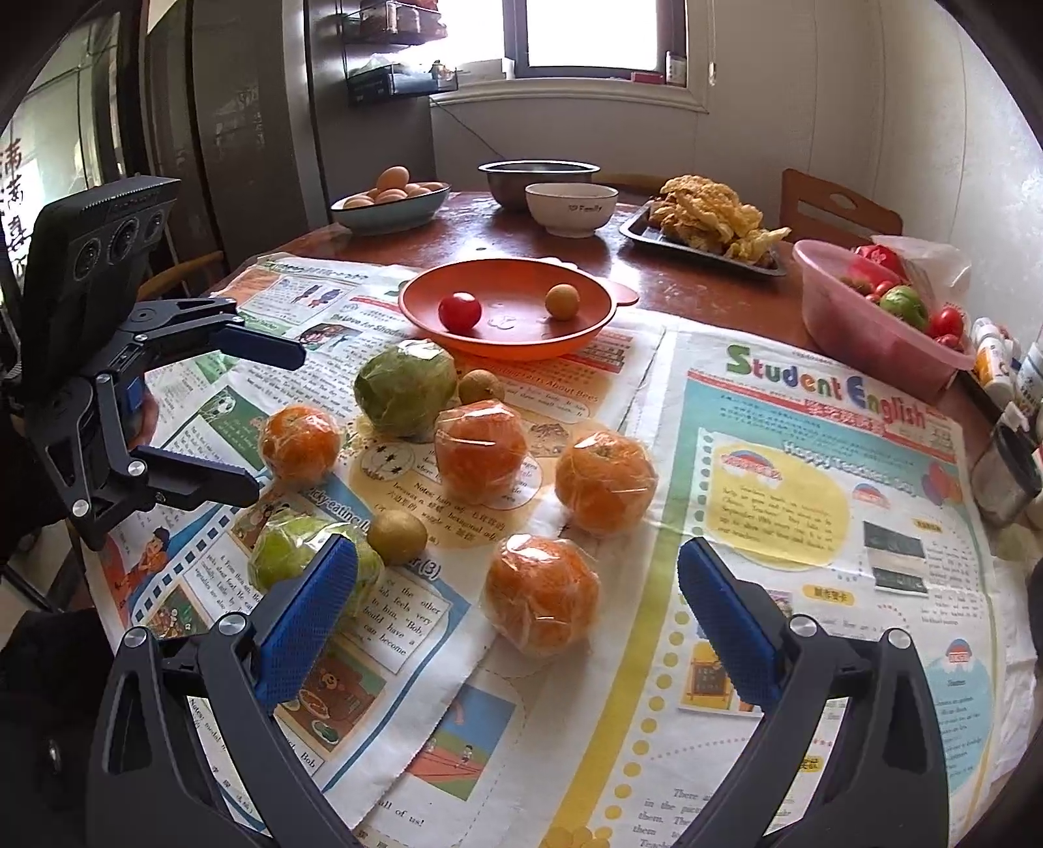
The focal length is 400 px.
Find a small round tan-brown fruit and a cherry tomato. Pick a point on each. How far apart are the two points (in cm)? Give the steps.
Small round tan-brown fruit: pixel (396, 534), depth ≈ 14.1 cm
Cherry tomato: pixel (457, 310), depth ≈ 25.9 cm
Difference across the image ≈ 12.0 cm
Depth difference = 25.9 − 14.1 = 11.8 cm
Total distance = √(difference across the image² + depth difference²) = √(12.0² + 11.8²) = 16.8 cm
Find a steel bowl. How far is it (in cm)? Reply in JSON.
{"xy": [508, 178], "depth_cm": 49.0}
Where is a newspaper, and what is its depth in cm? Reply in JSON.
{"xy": [389, 675], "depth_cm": 11.8}
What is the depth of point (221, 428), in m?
0.213
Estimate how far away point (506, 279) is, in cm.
31.8
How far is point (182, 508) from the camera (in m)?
0.103
